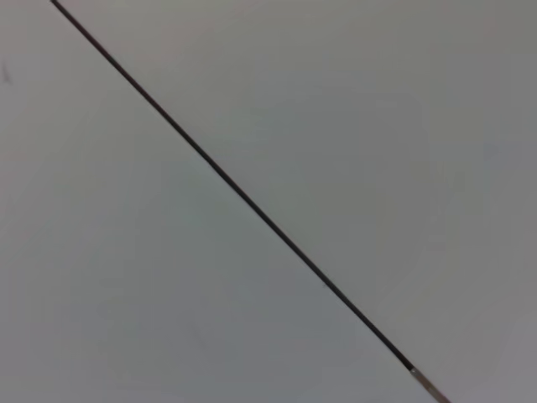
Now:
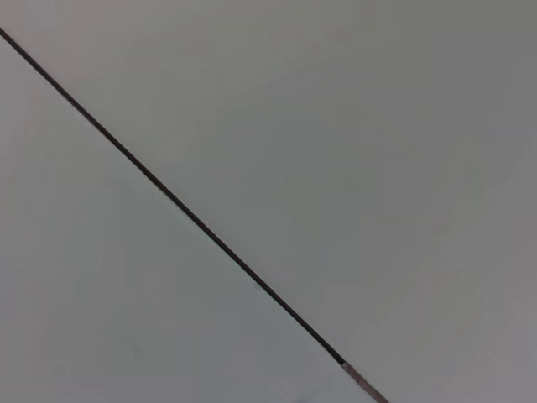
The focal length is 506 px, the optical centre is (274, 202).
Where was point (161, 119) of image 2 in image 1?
[231, 114]
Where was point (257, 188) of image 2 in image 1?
[326, 185]
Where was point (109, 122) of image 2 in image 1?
[180, 117]
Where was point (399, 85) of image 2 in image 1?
[479, 80]
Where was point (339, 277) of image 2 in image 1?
[411, 280]
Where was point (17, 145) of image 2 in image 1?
[91, 139]
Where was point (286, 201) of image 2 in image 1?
[356, 199]
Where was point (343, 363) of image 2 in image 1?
[412, 369]
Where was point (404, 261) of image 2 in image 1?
[481, 266]
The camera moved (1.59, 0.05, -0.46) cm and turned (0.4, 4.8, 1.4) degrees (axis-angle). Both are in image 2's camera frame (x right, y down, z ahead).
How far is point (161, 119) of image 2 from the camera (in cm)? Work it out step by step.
Same point in image 1: (231, 114)
Lens distortion: small
Without the rotation = (231, 114) rotated by (-0.4, -4.8, -1.4) degrees = (186, 118)
Parallax in x = 186 − 161 = 25 px
Pixels from centre = 186 − 274 = -88 px
Depth = (focal length × move right − pixels from centre × move ahead) ÷ parallax = (506 × 1.59 − (-88) × (-0.46)) ÷ 25 = (804.54 − 40.48) ÷ 25 = 764.06 ÷ 25 = 30.6 cm
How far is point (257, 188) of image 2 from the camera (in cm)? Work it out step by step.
Same point in image 1: (326, 185)
Lens distortion: small
Without the rotation = (326, 185) rotated by (-0.4, -4.8, -1.4) degrees = (283, 188)
Parallax in x = 283 − 257 = 26 px
Pixels from centre = 283 − 274 = 9 px
Depth = (focal length × move right − pixels from centre × move ahead) ÷ parallax = (506 × 1.59 − 9 × (-0.46)) ÷ 26 = (804.54 − (-4.14)) ÷ 26 = 808.68 ÷ 26 = 31.1 cm
